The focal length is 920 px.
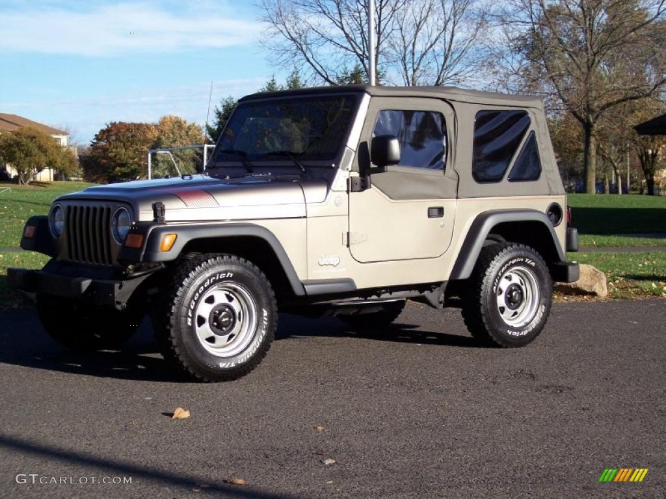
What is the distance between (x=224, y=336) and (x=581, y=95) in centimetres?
3860

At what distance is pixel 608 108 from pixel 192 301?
1605 inches

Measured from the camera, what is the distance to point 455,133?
7.64 meters

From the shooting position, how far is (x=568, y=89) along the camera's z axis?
42.3m

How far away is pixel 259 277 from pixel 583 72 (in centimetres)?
3864

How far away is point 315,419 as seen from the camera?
5445 millimetres

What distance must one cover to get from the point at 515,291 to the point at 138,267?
3336mm

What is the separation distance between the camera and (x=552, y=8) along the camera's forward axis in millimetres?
43156

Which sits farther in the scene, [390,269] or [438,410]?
[390,269]

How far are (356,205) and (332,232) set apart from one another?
1.00 feet

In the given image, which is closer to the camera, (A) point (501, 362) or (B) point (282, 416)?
(B) point (282, 416)

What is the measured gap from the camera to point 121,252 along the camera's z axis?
6.08 m

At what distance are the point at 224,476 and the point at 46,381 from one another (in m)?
2.44

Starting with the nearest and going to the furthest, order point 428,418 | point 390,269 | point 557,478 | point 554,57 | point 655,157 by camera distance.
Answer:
point 557,478
point 428,418
point 390,269
point 554,57
point 655,157

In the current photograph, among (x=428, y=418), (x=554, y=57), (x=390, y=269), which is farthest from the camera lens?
(x=554, y=57)

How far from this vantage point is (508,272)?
25.6 feet

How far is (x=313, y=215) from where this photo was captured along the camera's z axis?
6.65 meters

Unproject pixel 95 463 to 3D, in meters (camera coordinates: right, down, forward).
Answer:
(-1.18, 1.06, 4.54)

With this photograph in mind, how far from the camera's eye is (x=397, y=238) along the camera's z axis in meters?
7.12

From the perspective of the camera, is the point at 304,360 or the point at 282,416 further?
the point at 304,360

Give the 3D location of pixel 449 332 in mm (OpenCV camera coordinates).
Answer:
(1093, 782, 8586)

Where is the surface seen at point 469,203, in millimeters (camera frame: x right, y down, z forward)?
(1131, -386, 7617)

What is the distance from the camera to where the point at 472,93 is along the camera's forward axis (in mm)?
7898
